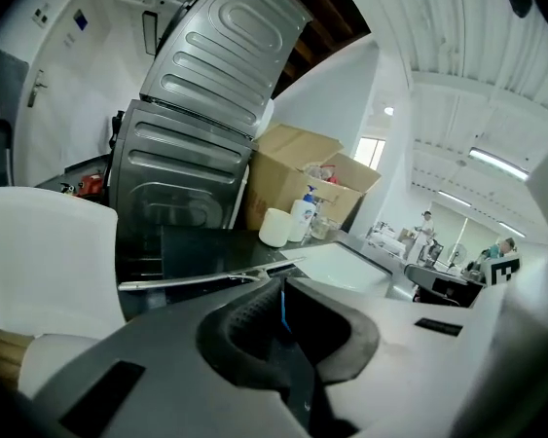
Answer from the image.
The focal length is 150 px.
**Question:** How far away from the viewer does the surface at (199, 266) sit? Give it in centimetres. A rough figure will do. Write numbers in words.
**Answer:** Twenty-six centimetres.

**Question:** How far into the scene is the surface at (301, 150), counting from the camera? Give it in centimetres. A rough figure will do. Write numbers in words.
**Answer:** Sixty-one centimetres.

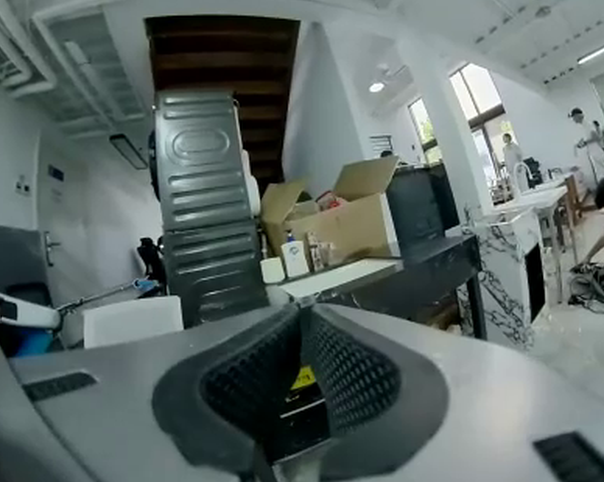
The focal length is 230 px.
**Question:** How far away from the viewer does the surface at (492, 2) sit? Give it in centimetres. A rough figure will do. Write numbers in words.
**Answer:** One hundred thirty-five centimetres.

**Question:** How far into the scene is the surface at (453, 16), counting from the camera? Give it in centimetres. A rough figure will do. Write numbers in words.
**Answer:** One hundred sixty-four centimetres.

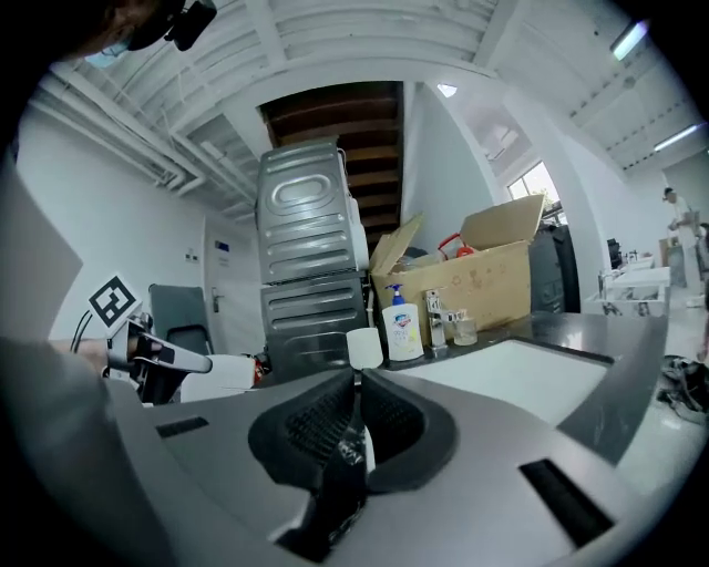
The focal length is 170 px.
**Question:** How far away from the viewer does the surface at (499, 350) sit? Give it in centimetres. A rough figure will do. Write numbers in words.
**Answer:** Thirty-four centimetres.

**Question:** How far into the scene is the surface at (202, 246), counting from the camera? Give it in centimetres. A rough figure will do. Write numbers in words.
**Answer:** One hundred seventy-two centimetres.

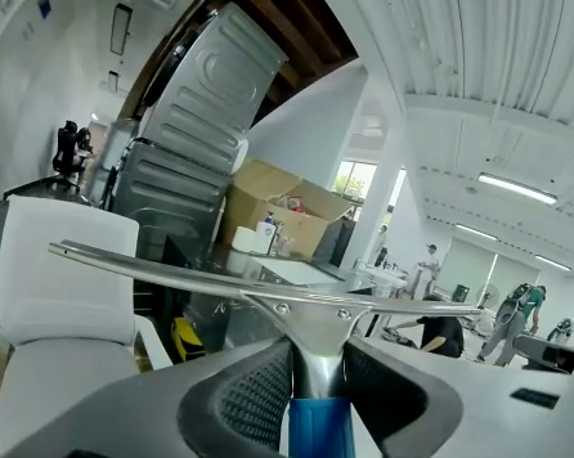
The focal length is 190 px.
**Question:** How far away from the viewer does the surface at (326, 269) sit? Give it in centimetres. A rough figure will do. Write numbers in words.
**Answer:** One hundred ten centimetres.

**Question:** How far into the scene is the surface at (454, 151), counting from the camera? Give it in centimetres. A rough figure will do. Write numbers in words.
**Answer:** Two hundred thirty centimetres.

